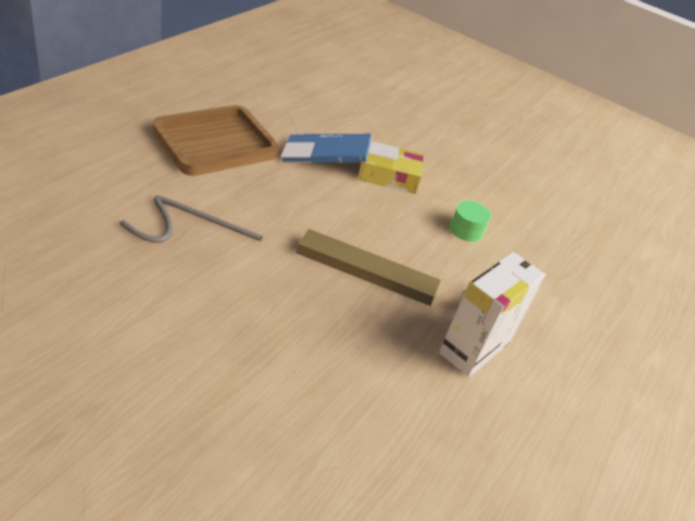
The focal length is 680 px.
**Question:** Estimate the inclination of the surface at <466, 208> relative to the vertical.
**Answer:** approximately 90 degrees

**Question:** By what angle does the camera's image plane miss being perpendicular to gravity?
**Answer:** approximately 49 degrees

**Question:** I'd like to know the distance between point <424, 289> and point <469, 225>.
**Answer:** approximately 10 cm

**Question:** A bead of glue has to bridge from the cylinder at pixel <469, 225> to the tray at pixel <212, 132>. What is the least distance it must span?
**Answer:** approximately 20 cm

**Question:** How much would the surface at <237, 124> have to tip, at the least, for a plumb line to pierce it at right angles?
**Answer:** approximately 1 degree

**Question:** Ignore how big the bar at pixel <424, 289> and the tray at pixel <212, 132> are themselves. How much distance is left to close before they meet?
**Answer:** approximately 12 cm

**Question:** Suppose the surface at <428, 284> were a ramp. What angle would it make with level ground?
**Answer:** approximately 0 degrees

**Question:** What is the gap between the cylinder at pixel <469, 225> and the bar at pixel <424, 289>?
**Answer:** approximately 8 cm

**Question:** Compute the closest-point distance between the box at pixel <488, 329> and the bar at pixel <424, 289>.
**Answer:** approximately 4 cm

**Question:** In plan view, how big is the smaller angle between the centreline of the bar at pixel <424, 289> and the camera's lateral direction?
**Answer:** approximately 20 degrees

